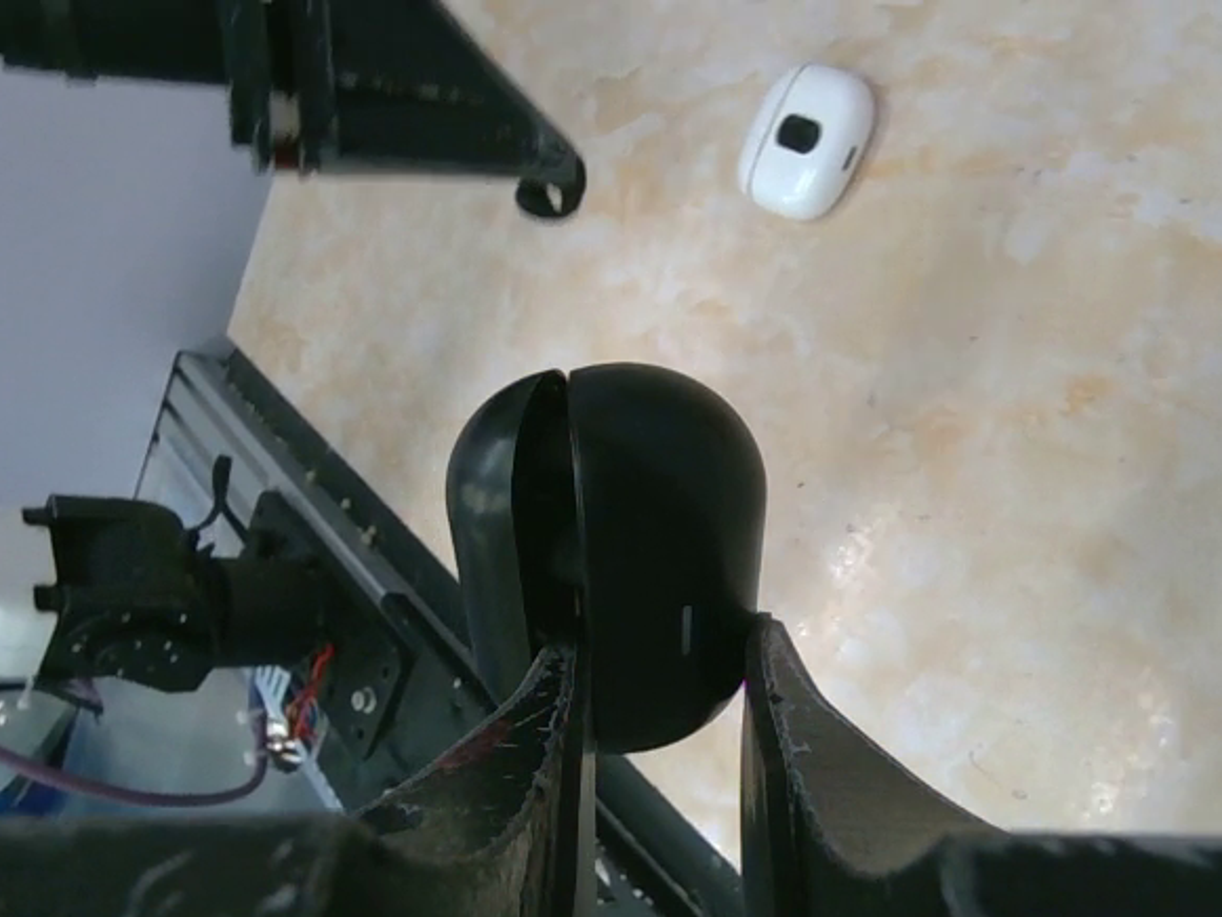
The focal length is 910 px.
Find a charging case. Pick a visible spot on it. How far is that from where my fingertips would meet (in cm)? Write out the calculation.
Where the fingertips would meet: pixel (680, 636), depth ≈ 14.9 cm
Charging case: pixel (806, 141), depth ≈ 32.0 cm
Ahead = object depth - fingertip depth = 32.0 - 14.9 = 17.1 cm
Right of the fingertips ≈ 4.0 cm
Down from the fingertips ≈ -15.1 cm
Straight-line distance = sqrt(ahead^2 + right^2 + down^2) = sqrt(17.1^2 + 4.0^2 + (-15.1)^2) = 23.2 cm
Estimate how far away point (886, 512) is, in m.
0.314
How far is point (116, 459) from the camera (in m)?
0.721
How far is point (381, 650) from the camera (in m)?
0.485
